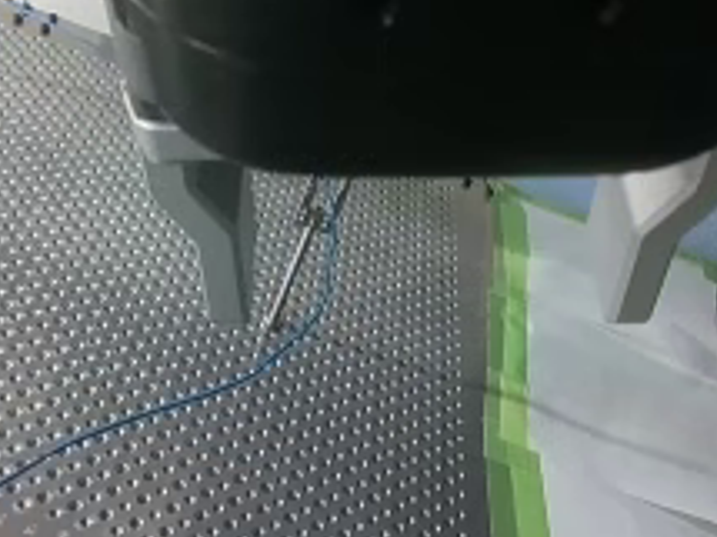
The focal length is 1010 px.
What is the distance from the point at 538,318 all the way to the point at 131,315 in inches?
16.54

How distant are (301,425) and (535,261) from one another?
0.419 meters

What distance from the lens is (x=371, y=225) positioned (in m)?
1.035

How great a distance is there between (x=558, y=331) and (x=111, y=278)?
446 millimetres

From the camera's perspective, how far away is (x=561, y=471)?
33.54 inches

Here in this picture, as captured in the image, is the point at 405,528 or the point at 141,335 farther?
the point at 141,335

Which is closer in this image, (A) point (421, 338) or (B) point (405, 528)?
(B) point (405, 528)

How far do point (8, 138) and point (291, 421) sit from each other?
0.388 m

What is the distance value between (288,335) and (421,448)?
148 mm

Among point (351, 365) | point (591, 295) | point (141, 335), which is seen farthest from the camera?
point (591, 295)

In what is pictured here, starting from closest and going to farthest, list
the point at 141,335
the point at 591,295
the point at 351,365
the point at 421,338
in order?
the point at 141,335 → the point at 351,365 → the point at 421,338 → the point at 591,295

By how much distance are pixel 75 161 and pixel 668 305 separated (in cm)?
66.6

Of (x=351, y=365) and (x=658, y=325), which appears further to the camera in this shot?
(x=658, y=325)

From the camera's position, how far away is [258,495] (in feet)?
2.332

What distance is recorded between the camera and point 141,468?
2.277ft

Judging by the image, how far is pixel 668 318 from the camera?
44.55 inches

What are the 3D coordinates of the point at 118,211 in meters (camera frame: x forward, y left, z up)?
(0.900, 0.214, 0.051)

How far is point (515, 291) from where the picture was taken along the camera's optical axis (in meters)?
1.037

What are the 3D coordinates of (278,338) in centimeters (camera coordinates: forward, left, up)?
(84.8, 6.7, -5.9)

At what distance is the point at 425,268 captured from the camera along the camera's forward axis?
100.9 centimetres

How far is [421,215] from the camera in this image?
42.73 inches

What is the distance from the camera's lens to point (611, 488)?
0.859 metres

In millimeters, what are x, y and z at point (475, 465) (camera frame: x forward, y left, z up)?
(815, -94, -158)
